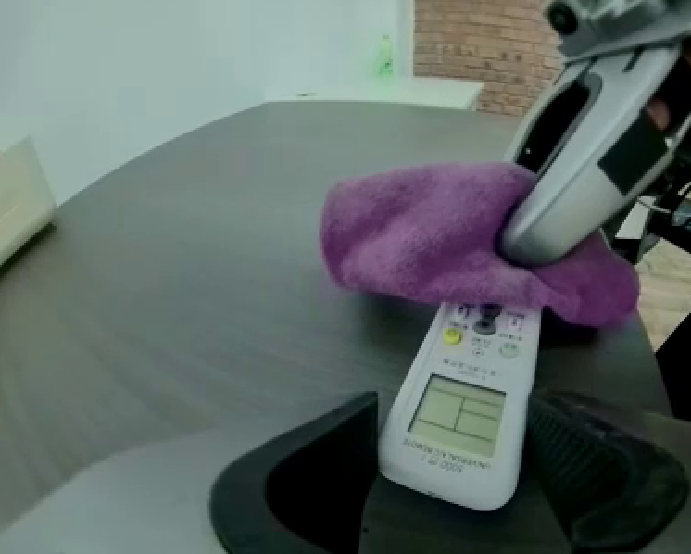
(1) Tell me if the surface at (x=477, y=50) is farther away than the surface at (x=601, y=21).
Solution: Yes.
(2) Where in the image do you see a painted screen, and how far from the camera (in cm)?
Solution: I don't see the painted screen anywhere in the frame.
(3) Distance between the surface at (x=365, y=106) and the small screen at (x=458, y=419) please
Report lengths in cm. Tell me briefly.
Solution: 69.1 cm or so.
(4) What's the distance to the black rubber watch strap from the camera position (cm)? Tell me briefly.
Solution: The camera can't see the black rubber watch strap from here.
